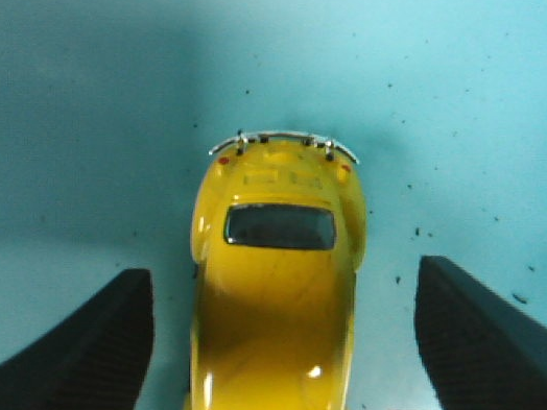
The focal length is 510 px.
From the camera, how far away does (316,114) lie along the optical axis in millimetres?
158

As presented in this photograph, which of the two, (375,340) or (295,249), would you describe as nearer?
(295,249)

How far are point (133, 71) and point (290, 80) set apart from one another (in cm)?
4.9

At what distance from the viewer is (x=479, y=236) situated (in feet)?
0.53

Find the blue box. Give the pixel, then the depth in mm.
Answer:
[89, 72], 159 mm

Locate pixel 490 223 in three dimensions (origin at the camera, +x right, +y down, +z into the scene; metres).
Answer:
(0.068, 0.006, 0.160)

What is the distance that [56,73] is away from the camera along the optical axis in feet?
0.52

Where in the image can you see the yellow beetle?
(275,303)

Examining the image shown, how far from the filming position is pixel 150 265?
165mm

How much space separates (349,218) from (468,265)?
5.0cm

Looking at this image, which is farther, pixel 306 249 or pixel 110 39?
pixel 110 39

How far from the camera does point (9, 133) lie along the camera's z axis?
0.16 m

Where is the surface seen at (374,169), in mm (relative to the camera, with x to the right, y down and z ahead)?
(32, -11, 159)

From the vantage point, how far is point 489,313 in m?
0.09

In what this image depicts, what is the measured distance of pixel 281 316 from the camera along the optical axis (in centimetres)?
12.1

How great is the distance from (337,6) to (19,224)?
0.12m

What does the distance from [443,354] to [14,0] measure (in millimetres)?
155

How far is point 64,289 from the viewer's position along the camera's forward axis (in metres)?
0.17
